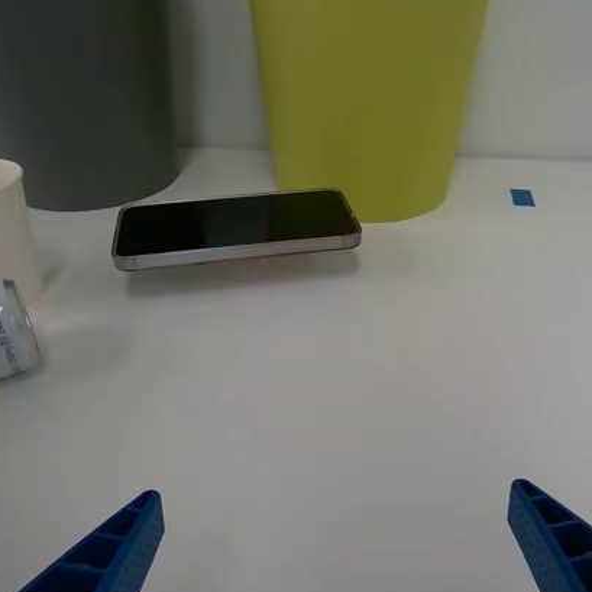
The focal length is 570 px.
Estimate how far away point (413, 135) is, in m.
0.434
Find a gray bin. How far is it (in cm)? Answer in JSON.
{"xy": [77, 38], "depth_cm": 41.6}
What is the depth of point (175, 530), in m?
0.239
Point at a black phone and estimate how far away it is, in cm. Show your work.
Position in the image: (235, 225)
Endpoints: (113, 241), (353, 215)
Apparent size = √((353 − 113)² + (241 − 215)²) = 241 px
Physical size ≈ 16.1 cm
Distance from the camera = focal length × physical size / apparent size = 570 × 16.1 / 241 = 38.1 cm
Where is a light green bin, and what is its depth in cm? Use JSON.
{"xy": [372, 38], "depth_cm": 38.3}
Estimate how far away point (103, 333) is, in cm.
35.1
